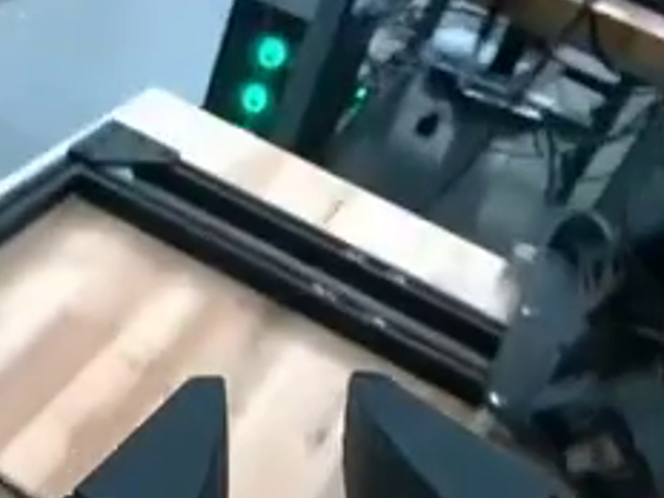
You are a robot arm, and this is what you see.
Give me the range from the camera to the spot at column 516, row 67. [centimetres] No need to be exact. 282
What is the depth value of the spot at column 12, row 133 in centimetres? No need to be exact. 218
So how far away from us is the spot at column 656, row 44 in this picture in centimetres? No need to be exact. 143
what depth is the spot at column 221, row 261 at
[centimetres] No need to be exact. 62
